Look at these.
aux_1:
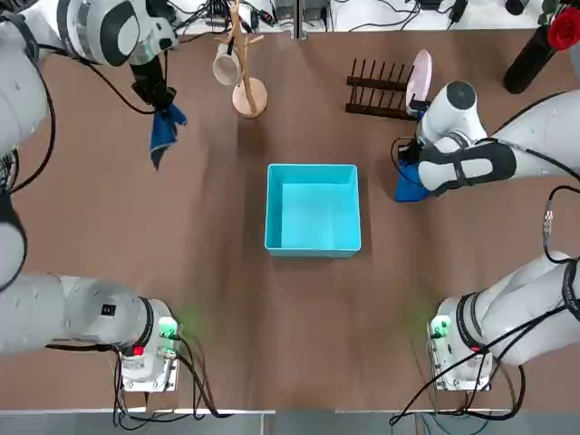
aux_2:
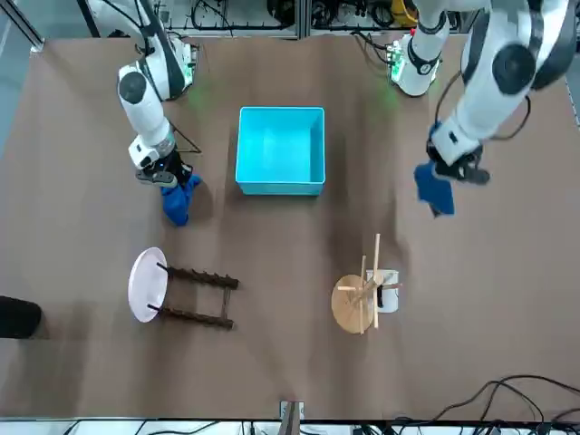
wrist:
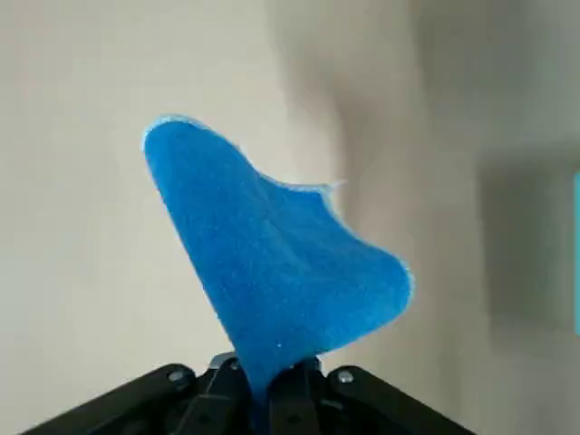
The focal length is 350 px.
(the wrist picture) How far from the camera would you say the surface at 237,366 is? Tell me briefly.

Roughly 109 millimeters from the viewpoint.

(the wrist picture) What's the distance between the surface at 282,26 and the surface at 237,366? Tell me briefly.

Straight line: 370 millimeters.

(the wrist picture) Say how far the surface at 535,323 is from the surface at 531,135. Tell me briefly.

I'd say 242 millimeters.

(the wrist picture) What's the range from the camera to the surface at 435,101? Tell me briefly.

It's about 386 millimeters away.

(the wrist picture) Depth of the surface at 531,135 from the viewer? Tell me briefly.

That's 388 millimeters.

